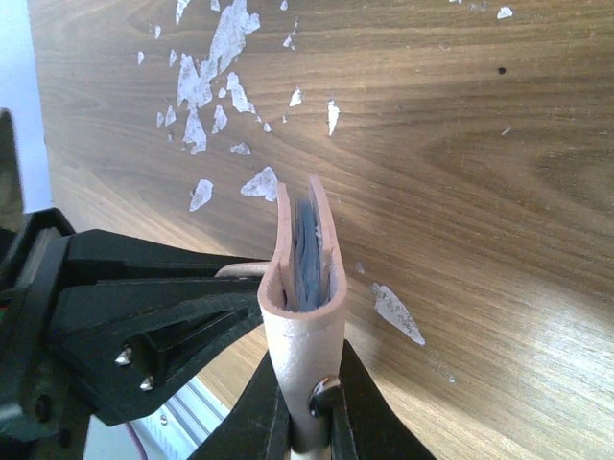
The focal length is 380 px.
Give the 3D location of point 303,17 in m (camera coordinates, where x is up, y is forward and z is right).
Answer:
(0.094, 0.164, -0.002)

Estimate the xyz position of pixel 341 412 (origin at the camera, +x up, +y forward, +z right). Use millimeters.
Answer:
(-30, 62, 5)

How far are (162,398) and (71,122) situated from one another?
0.404 m

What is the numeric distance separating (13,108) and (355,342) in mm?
619

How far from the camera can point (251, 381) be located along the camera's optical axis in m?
0.069

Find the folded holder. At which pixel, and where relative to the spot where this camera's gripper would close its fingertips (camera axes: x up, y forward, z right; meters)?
(302, 326), offset (0.019, -0.042, -0.001)

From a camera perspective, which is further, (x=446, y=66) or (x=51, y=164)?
(x=51, y=164)

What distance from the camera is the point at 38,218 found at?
0.510 feet

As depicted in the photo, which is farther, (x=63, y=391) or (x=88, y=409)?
(x=88, y=409)

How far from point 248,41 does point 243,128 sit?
0.144ft

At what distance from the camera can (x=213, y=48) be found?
21.4cm

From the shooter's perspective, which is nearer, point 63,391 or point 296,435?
point 296,435

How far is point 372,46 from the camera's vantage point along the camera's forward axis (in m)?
0.142

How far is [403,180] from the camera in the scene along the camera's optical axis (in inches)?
5.62

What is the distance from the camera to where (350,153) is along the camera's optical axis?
15.8 cm

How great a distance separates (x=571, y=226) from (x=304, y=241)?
7.8 cm

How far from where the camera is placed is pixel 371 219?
6.14 inches

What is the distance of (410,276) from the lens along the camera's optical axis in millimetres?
147
